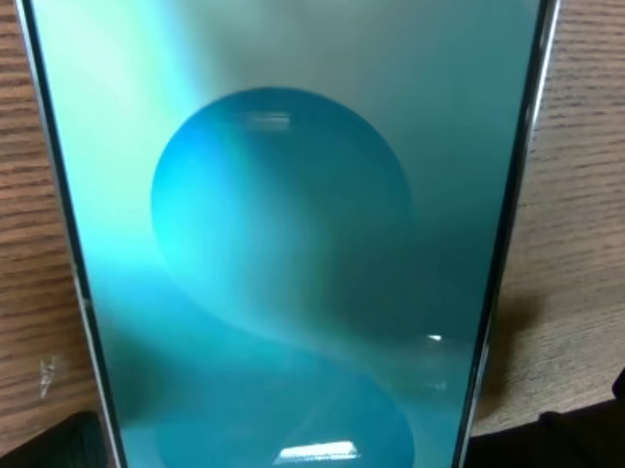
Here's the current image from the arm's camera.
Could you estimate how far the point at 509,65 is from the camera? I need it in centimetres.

6.8

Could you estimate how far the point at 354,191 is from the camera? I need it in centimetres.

7.2

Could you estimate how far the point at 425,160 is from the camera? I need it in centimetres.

7.2

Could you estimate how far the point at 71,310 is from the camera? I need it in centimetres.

9.8

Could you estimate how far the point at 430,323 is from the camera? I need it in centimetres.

8.4

